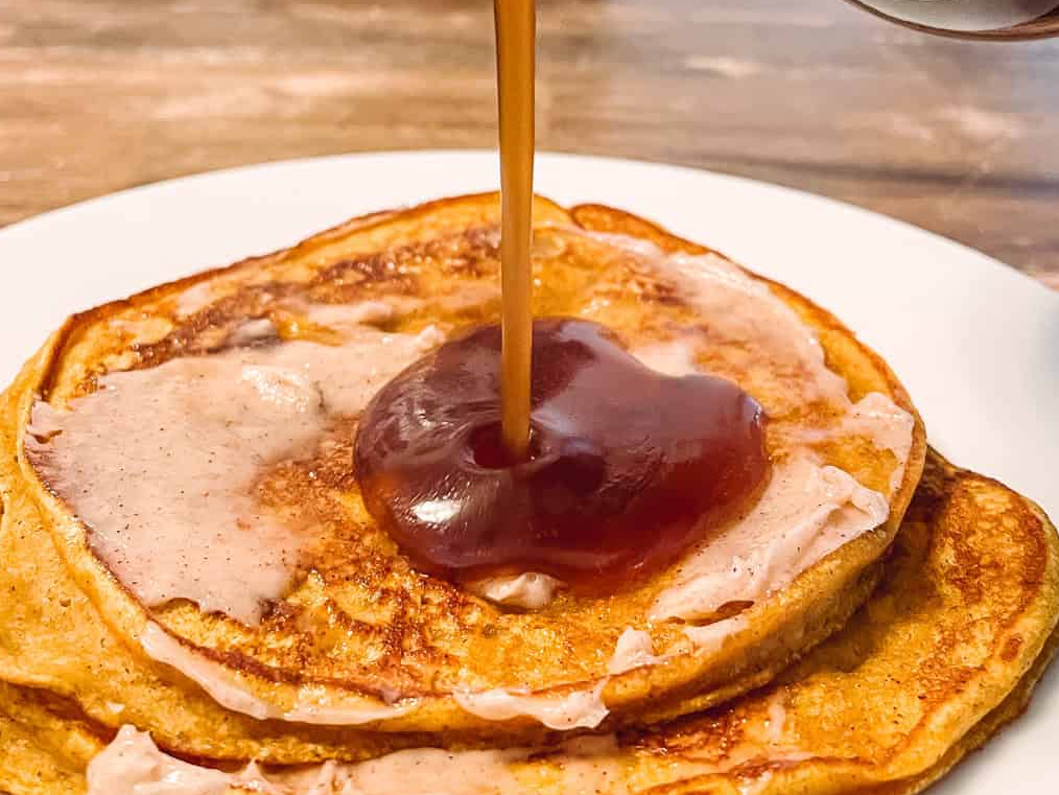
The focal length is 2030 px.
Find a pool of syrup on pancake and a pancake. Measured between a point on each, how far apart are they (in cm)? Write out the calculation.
Pool of syrup on pancake: at (575, 460), depth ~ 27.8 cm
Pancake: at (345, 571), depth ~ 28.0 cm
Gap in the image plane ~ 3.5 cm
Depth gap = 28.0 - 27.8 = 0.2 cm
Total distance = sqrt(gap in the image plane**2 + depth gap**2) = sqrt(3.5**2 + 0.2**2) = 3.5 cm
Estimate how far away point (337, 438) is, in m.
0.301
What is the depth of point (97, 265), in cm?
35.8
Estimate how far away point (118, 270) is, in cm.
35.8
